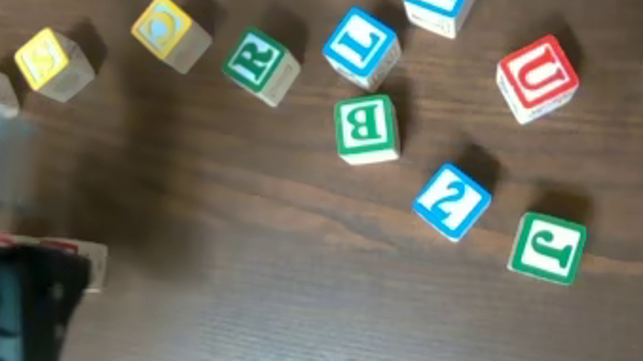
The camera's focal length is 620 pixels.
Query: Jaw opening for the green-framed cube at pixel x=551, y=242 (centimeters)? Tell me briefly.
Result: About 3.1 centimetres.
Query: how far away is the green-framed cube at pixel x=551, y=242 from the camera in this shot
Give it in centimeters. Tell me briefly.
Result: 30.1 centimetres.
